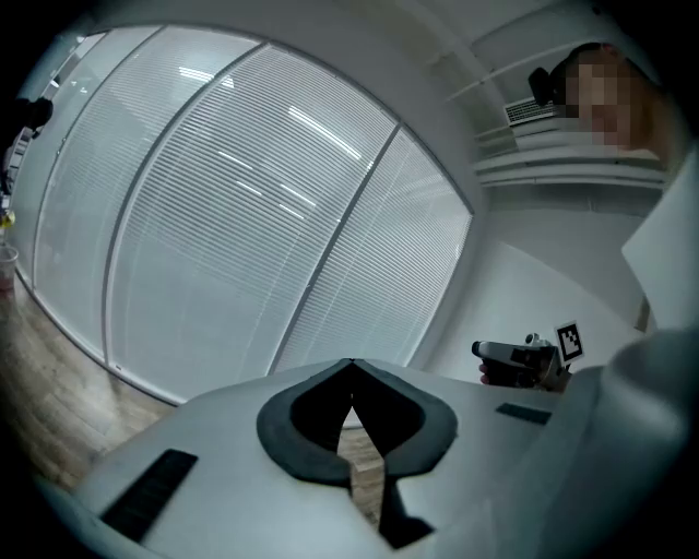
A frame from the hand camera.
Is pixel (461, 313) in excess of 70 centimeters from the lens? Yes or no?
Yes
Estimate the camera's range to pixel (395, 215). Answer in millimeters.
About 1061 millimeters
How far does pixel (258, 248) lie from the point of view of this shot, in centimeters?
About 76.3 centimeters
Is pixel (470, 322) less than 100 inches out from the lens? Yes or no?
Yes
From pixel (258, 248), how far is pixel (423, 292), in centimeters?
About 123.7 centimeters
